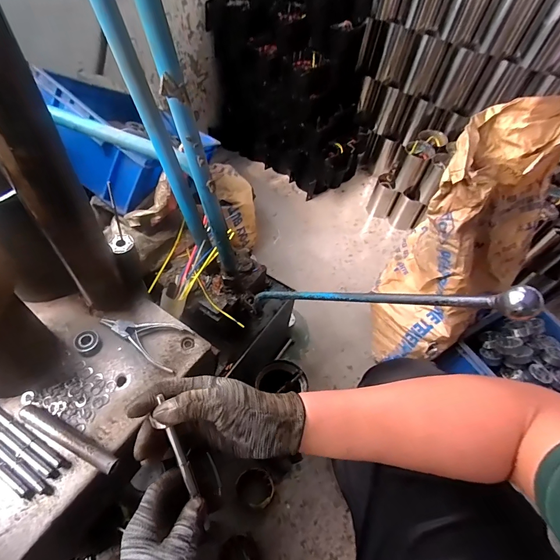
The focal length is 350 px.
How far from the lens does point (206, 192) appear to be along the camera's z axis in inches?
19.52

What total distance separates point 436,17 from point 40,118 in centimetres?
123.4

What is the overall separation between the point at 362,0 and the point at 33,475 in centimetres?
149.3

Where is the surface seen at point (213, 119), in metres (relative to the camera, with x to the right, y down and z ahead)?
(-0.277, -0.636, 1.443)

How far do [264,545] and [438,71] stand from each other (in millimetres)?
1419

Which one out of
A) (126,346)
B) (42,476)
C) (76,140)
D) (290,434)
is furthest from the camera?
(76,140)

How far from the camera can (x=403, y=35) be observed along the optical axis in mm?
1216

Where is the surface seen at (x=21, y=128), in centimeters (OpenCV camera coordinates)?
(-23.1, -13.4, 30.3)

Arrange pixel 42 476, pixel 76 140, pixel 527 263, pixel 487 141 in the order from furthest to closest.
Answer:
pixel 527 263 > pixel 487 141 > pixel 76 140 > pixel 42 476

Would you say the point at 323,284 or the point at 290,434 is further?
the point at 323,284

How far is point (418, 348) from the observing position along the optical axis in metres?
0.891

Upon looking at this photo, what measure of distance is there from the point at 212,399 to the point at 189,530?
0.425 ft

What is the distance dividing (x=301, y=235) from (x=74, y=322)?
889 mm

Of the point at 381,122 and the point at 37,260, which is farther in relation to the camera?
the point at 381,122

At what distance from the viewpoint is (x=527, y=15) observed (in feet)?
3.415

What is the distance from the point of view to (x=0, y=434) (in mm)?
378

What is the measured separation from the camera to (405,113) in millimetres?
1331

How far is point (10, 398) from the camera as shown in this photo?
42.1 centimetres

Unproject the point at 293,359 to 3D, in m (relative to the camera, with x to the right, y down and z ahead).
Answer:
(0.034, 0.228, 0.976)

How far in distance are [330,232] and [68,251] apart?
996mm

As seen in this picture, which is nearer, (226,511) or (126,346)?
(126,346)

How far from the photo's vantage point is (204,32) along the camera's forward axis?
1228 millimetres

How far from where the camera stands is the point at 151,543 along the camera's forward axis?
283 millimetres
